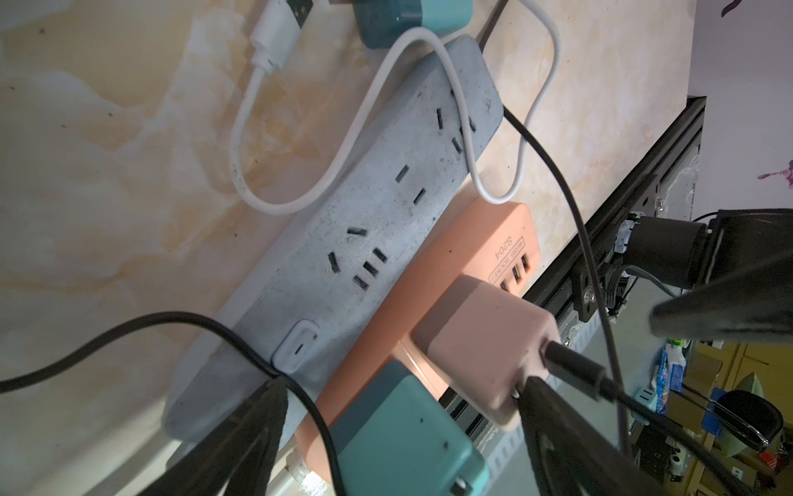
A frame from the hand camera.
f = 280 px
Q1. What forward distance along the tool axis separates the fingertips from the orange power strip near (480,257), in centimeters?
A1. 6.2cm

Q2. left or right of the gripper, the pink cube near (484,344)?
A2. Right

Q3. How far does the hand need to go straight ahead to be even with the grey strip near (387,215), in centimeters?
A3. 3.9cm

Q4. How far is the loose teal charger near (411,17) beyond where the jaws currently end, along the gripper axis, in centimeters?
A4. 6.3cm

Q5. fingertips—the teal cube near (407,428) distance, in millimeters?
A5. 10mm

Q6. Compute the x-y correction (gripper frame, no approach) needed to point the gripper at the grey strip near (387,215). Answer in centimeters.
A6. Left: 0.4cm / up: 4.7cm

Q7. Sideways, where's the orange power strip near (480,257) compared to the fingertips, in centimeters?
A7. Right: 4.2cm

